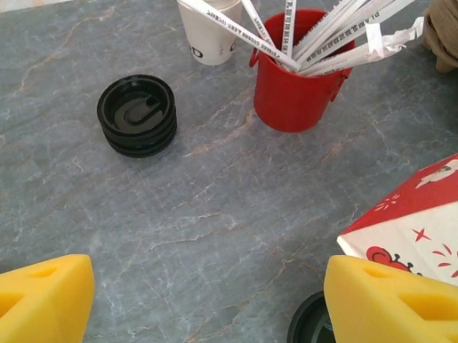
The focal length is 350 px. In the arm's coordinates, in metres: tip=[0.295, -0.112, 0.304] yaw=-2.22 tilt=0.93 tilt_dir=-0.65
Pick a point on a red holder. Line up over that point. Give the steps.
Red holder: pixel (295, 83)
Spot straight below the gripper: (213, 309)
Error right in the picture ≈ 0.087 m
Error up in the picture ≈ 0.201 m
Picture right, in the arm's axes = (cos(yaw), sin(yaw)) = (cos(-2.22), sin(-2.22)) = (-0.605, -0.797)
Picture up, in the arm's axes = (-sin(yaw), cos(yaw)) = (0.797, -0.605)
Move = error right × picture right + error up × picture up = 0.087 × (-0.605, -0.797) + 0.201 × (0.797, -0.605) = (0.108, -0.191) m
Goal = tip + move = (0.295, -0.112) + (0.108, -0.191) = (0.403, -0.303) m
Distance to move = √(0.108² + (-0.191)²) = 0.219 m
Lined up before moving (within 0.02 m)? 0.219 ≥ 0.02, so no
